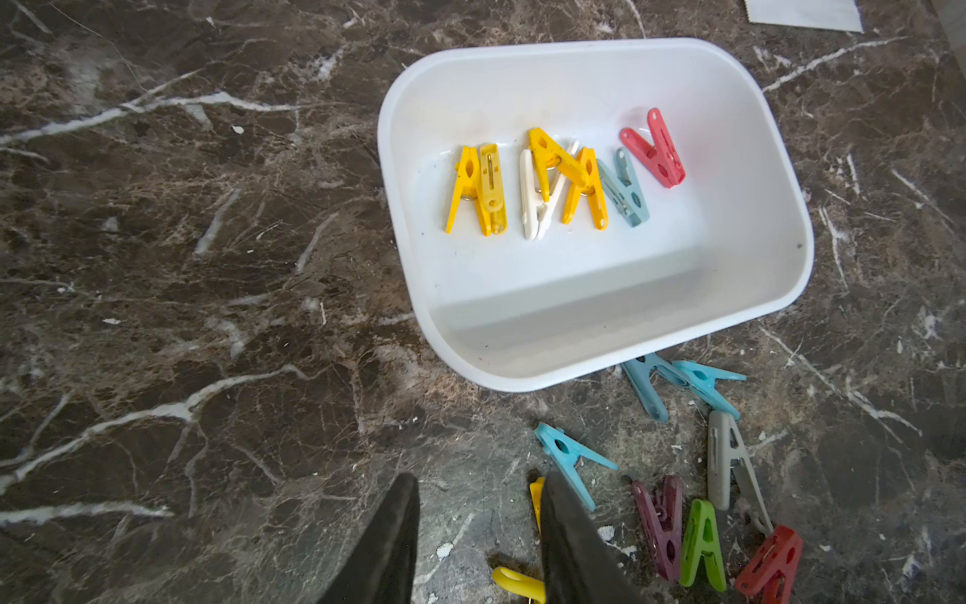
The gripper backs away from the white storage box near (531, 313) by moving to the left.
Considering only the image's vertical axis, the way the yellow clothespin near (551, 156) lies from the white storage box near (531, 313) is up.
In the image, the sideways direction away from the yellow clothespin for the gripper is left.
